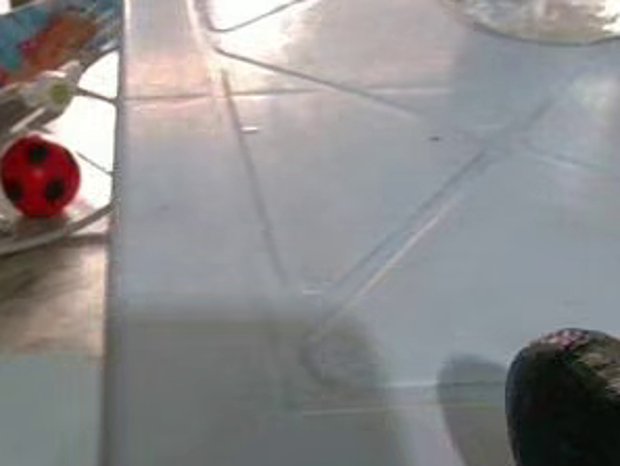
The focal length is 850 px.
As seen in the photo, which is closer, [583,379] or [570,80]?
[583,379]

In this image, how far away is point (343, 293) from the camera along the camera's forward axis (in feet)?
0.521

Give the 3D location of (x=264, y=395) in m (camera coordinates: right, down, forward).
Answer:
(-0.007, 0.026, 0.131)

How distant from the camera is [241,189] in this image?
7.61 inches

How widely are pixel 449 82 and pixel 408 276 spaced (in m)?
0.113

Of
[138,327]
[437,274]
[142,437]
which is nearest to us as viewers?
[142,437]

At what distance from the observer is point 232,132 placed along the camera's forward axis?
8.72 inches

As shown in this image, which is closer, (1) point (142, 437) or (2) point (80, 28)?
(1) point (142, 437)

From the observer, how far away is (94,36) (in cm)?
141.9

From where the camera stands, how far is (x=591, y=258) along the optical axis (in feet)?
0.585

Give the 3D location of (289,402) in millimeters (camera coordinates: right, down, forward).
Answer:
(-3, 27, 130)

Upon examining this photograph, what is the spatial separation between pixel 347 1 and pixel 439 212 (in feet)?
0.555

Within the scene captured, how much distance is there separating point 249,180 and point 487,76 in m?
0.106

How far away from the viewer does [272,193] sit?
192 millimetres

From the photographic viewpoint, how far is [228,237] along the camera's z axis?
0.174 metres

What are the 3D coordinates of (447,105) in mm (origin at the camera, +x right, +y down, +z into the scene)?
(38, -35, 247)

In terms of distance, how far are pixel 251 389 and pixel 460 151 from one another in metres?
0.109

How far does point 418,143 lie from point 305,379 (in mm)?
102

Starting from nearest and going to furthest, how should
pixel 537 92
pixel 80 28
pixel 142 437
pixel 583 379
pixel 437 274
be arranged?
pixel 583 379 → pixel 142 437 → pixel 437 274 → pixel 537 92 → pixel 80 28

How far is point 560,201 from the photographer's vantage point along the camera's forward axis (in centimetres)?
20.0

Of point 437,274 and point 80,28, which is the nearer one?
point 437,274

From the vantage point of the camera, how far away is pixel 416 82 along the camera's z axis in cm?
26.2
